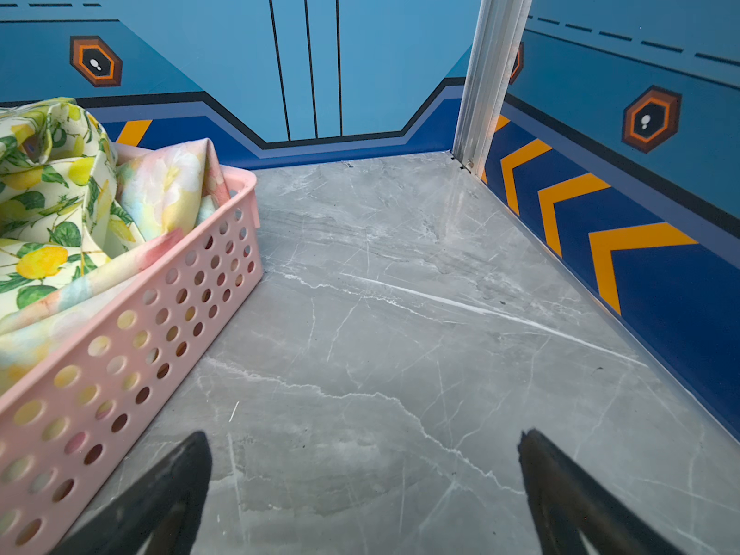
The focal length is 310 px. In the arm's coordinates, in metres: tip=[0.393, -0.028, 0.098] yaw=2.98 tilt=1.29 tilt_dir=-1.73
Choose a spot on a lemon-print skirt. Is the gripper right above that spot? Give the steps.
Lemon-print skirt: at (17, 201)
Spot straight below the gripper: (359, 517)
Offset right in the picture ≈ -0.218 m
Offset up in the picture ≈ 0.140 m
Picture right, in the arm's axes = (cos(yaw), sin(yaw)) = (cos(2.98), sin(2.98)) = (-0.987, 0.161)
Picture up, in the arm's axes = (-sin(yaw), cos(yaw)) = (-0.161, -0.987)
Move = offset right · picture right + offset up · picture up = -0.218 · (-0.987, 0.161) + 0.140 · (-0.161, -0.987) = (0.193, -0.173) m
Target = tip + move = (0.393, -0.028) + (0.193, -0.173) = (0.586, -0.201) m
Length of the move = √(0.193² + (-0.173)²) = 0.259 m
Lined up (within 0.02 m)? 0.259 ≥ 0.02, so no
